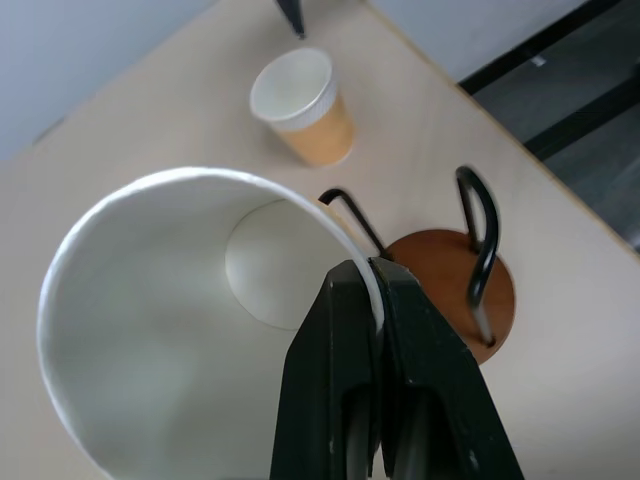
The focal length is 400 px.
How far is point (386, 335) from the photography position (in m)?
0.066

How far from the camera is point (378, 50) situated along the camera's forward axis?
0.411 meters

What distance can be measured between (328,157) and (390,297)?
311mm

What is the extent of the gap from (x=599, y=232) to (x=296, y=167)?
0.258 m

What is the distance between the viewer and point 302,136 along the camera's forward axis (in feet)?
1.087

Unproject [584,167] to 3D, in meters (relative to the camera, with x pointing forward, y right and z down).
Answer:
(0.909, 0.615, -0.176)

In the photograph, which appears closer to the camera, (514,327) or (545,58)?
(514,327)

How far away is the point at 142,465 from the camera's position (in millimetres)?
76

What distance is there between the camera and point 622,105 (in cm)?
88.2

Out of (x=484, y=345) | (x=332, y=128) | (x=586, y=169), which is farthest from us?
(x=586, y=169)

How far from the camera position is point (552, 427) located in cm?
23.6

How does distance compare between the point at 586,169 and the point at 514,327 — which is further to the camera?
the point at 586,169

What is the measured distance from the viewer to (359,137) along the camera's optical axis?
1.236 feet

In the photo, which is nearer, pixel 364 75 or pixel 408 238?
pixel 408 238

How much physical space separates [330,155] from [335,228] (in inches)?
11.99

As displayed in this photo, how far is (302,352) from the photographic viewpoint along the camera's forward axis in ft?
0.209

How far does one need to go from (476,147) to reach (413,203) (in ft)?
0.229

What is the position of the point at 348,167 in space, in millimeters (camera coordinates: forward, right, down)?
(368, 26, -70)

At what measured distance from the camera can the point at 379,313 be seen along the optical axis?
6.9cm

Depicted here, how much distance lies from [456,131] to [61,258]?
1.086 ft

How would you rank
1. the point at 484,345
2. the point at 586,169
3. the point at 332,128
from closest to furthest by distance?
the point at 484,345 < the point at 332,128 < the point at 586,169

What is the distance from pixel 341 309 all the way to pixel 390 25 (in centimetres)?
43.6

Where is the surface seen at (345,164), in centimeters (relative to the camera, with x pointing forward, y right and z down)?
(37.1, 2.3, -7.3)
